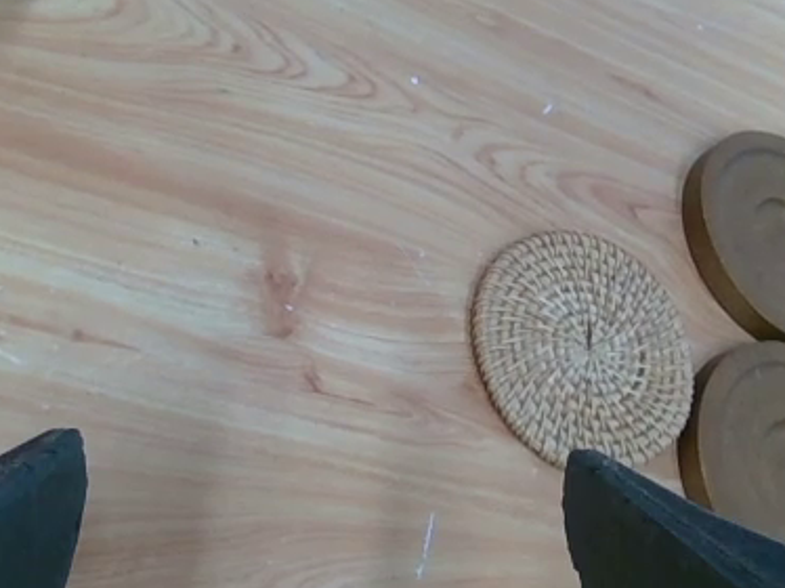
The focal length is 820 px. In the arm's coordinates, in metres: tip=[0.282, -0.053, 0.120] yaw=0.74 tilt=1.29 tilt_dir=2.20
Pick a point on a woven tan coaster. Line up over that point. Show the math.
Woven tan coaster: at (580, 347)
Spot straight below the gripper: (194, 552)
Offset right in the image: about 0.143 m
Offset up in the image: about 0.088 m
Image right, in the arm's axes = (cos(yaw), sin(yaw)) = (cos(0.74), sin(0.74)) = (0.738, 0.674)
Image up, in the arm's axes = (-sin(yaw), cos(yaw)) = (-0.674, 0.738)
Move = offset right * image right + offset up * image up = 0.143 * (0.738, 0.674) + 0.088 * (-0.674, 0.738) = (0.046, 0.161) m
New position = tip + move = (0.282, -0.053) + (0.046, 0.161) = (0.328, 0.108) m
Distance to move = sqrt(0.046^2 + 0.161^2) = 0.167 m
Lined up before moving (within 0.02 m)? 0.167 >= 0.02, so no
